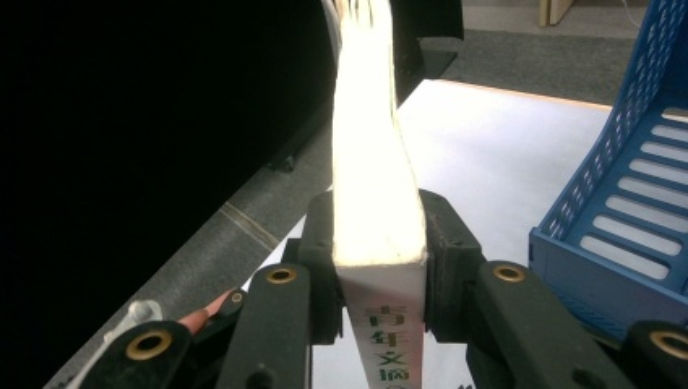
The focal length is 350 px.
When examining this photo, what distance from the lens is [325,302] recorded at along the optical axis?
0.258 ft

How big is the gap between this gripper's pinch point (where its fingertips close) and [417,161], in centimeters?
32.9

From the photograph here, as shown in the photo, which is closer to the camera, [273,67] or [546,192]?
[546,192]

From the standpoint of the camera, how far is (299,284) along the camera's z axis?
0.07 metres

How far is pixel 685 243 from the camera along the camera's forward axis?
0.892ft

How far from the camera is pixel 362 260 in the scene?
71 millimetres

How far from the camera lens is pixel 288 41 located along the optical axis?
130.3cm

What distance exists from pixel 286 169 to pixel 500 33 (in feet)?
3.80

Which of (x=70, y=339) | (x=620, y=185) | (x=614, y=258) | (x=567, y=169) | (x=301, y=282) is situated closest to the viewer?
(x=301, y=282)

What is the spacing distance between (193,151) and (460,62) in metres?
1.19

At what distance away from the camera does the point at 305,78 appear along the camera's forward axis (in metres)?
1.45

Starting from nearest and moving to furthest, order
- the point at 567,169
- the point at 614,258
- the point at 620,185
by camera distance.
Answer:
the point at 614,258, the point at 620,185, the point at 567,169

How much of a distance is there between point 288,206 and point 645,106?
1.20m

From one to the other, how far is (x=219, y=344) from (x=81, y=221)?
1.21 meters

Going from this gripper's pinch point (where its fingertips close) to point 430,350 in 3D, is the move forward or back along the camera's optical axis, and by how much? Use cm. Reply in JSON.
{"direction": "forward", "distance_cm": 18.4}

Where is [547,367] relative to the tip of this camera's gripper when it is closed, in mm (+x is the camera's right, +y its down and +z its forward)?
(19, 17, -64)

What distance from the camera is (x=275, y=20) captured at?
1.23 metres

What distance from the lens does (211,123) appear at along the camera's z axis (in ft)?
3.94

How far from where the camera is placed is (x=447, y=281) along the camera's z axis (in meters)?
0.08

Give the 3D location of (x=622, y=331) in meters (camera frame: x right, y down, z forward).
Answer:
(0.189, 0.093, 0.237)

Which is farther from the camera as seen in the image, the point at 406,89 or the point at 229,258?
the point at 406,89

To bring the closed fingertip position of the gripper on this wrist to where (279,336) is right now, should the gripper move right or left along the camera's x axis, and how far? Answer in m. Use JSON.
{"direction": "left", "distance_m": 0.019}

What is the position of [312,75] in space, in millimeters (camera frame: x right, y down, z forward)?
(-130, -499, 1466)

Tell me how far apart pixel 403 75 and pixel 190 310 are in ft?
4.30

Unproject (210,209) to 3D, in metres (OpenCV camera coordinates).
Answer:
(-0.506, 0.056, 1.337)

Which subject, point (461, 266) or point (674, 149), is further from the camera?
point (674, 149)

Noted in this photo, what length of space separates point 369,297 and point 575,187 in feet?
0.80
